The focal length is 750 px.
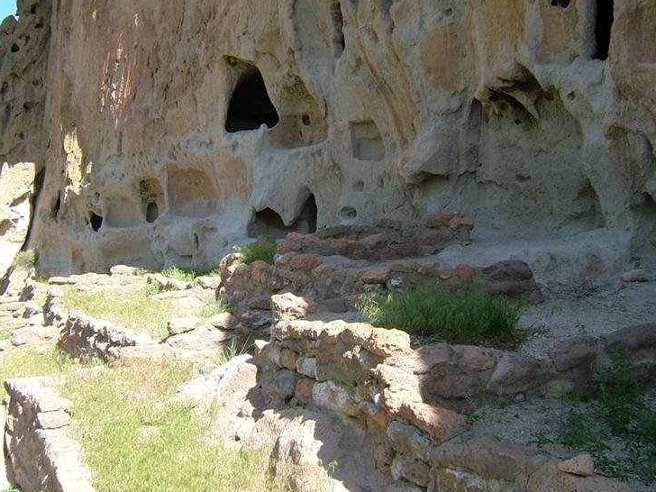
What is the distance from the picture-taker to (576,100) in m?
7.56

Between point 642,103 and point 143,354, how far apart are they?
17.1 feet

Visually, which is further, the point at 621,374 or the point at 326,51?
the point at 326,51

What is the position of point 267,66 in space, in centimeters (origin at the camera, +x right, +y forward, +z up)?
(-113, 1384, 334)

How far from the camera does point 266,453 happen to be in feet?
16.4

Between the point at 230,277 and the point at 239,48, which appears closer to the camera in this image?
the point at 230,277

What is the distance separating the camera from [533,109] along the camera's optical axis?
339 inches

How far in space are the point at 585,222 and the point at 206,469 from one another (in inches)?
210

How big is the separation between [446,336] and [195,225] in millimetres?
11677

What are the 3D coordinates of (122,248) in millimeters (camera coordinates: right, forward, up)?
(-5322, 19209, -58)

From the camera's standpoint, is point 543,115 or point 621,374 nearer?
point 621,374

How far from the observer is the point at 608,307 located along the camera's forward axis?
5.83 m

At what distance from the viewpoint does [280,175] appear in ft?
44.6

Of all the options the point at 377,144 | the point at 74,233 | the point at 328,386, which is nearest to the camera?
the point at 328,386

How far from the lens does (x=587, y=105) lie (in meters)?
7.44

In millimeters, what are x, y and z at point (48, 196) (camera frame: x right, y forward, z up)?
(-8480, 22501, 1489)

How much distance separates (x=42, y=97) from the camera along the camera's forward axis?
24.4 metres

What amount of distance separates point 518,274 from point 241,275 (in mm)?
4039

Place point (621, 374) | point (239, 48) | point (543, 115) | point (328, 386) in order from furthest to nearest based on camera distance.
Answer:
point (239, 48) > point (543, 115) > point (328, 386) > point (621, 374)

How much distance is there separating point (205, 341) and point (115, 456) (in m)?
2.64

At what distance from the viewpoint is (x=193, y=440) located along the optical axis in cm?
537

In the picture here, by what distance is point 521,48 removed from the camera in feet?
26.6

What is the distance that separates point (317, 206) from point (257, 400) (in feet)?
24.4
